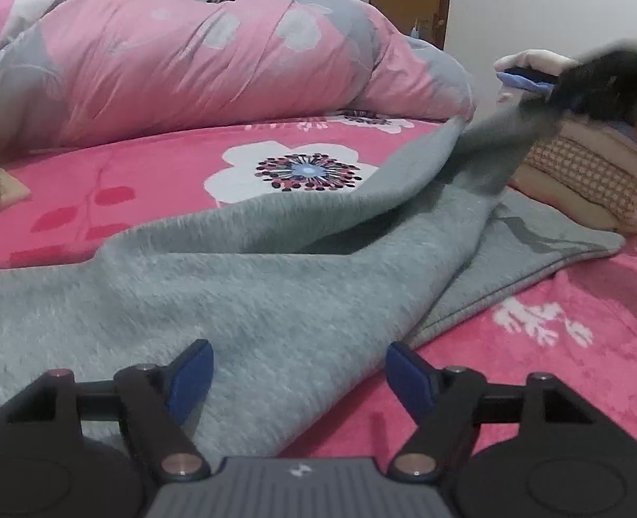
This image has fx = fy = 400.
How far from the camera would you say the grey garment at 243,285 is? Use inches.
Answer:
7.5 inches
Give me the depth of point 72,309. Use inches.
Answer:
7.0 inches
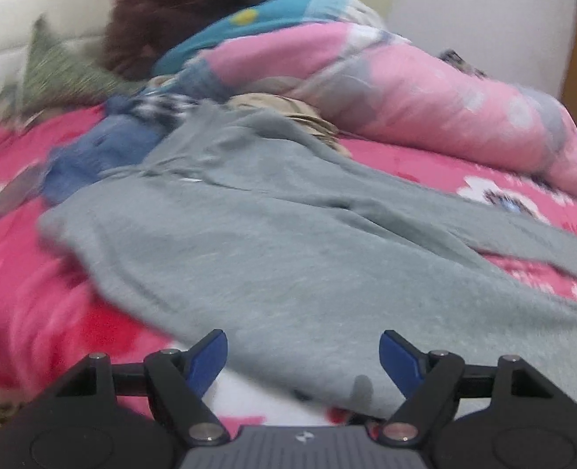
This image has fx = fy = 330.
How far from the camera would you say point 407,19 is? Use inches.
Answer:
79.6 inches
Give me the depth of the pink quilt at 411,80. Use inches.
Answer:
25.3 inches
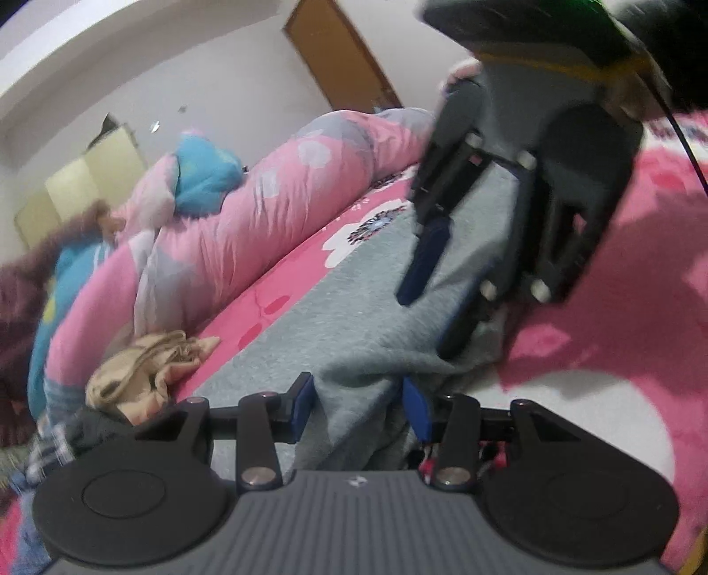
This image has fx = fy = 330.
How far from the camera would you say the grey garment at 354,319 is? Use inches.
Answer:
10.6 inches
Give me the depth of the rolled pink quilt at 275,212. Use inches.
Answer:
26.5 inches
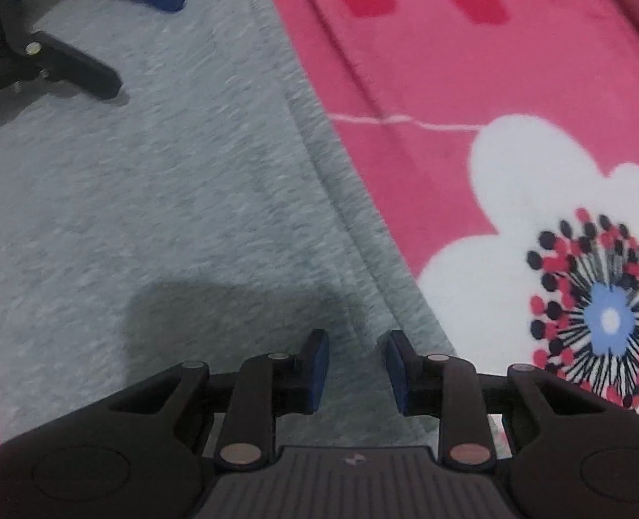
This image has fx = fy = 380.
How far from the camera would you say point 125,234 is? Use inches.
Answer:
5.3 inches
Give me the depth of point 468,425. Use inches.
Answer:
2.4 inches
